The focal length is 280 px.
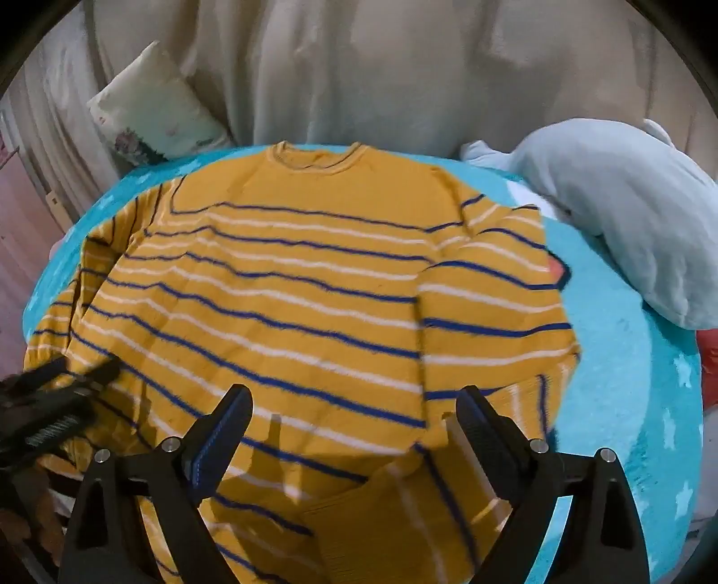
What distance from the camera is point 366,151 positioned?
301 millimetres

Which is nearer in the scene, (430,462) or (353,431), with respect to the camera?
(430,462)

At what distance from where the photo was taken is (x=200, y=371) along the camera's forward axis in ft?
0.552

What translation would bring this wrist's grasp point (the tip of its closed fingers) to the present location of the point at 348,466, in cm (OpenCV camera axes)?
(-0.5, 4.8, 0.2)

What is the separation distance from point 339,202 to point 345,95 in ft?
0.714

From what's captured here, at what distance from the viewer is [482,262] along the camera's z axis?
17.7cm

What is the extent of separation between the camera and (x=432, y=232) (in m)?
0.229

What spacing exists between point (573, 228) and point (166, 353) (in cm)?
41.9

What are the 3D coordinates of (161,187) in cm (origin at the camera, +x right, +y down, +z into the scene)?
(-28.8, -18.1, 30.5)

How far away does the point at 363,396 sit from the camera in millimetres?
155

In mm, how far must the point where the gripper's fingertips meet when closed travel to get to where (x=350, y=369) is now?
36

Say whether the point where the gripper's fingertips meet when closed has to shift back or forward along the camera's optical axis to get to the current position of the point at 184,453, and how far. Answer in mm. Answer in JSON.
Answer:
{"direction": "back", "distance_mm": 68}

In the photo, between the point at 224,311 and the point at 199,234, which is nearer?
the point at 224,311

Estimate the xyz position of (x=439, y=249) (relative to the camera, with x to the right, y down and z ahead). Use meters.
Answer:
(0.070, -0.049, 0.217)

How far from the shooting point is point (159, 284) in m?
0.215

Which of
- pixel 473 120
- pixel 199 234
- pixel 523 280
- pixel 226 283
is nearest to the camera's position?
pixel 523 280

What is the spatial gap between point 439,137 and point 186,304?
394 millimetres

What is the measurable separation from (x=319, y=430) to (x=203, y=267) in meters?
0.181

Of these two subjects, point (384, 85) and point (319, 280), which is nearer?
point (319, 280)

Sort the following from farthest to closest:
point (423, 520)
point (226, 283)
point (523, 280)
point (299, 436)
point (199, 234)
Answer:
1. point (199, 234)
2. point (226, 283)
3. point (523, 280)
4. point (299, 436)
5. point (423, 520)

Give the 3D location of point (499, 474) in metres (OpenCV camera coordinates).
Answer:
(0.046, 0.053, 0.068)

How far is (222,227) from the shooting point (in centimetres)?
25.5

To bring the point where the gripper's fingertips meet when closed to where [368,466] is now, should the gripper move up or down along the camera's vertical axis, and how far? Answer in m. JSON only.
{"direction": "down", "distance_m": 0.048}

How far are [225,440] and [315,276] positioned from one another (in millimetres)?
150

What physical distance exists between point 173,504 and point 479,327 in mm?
173

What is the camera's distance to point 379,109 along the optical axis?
0.326 meters

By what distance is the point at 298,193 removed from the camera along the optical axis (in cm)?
27.5
